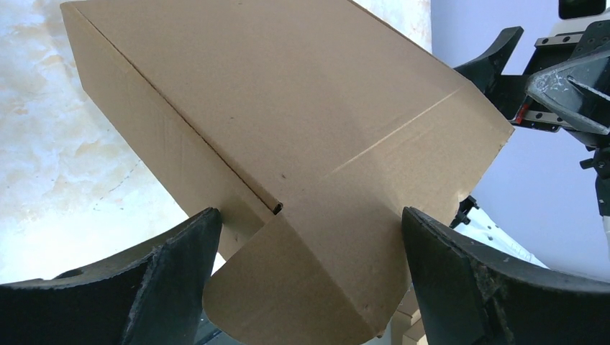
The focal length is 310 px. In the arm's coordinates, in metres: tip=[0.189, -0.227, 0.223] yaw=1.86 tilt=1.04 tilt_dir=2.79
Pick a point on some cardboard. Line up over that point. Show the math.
Cardboard: pixel (299, 123)
Going straight down, the gripper lands at: (310, 212)
Offset right in the picture ≈ 0.007 m, ignoring height (the point only appears left of the landing spot because of the viewpoint)
Offset up in the picture ≈ 0.043 m
Picture right, in the arm's axes = (cos(yaw), sin(yaw)) = (cos(1.86), sin(1.86)) = (-0.285, 0.958)
Picture up, in the arm's axes = (-sin(yaw), cos(yaw)) = (-0.958, -0.285)
Move = offset right × picture right + offset up × picture up = 0.007 × (-0.285, 0.958) + 0.043 × (-0.958, -0.285) = (-0.043, -0.006) m
New position = tip + move = (0.189, -0.227) + (-0.043, -0.006) = (0.146, -0.233) m
Distance to move = √((-0.043)² + (-0.006)²) = 0.043 m
Lined up to begin with (within 0.02 m)? 0.043 ≥ 0.02, so no
